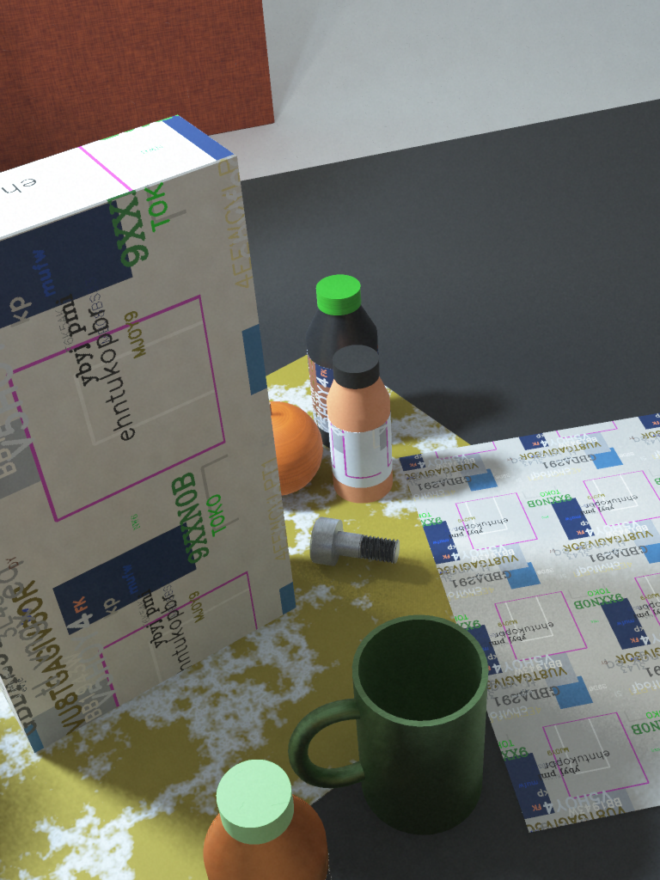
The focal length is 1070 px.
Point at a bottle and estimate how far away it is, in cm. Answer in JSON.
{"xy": [359, 426], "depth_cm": 69.4}
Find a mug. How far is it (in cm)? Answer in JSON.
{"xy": [401, 753], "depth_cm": 50.7}
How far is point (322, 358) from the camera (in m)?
0.73
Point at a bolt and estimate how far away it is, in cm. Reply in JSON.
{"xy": [347, 544], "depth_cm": 68.4}
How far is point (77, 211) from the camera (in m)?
0.44
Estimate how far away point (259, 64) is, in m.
2.69
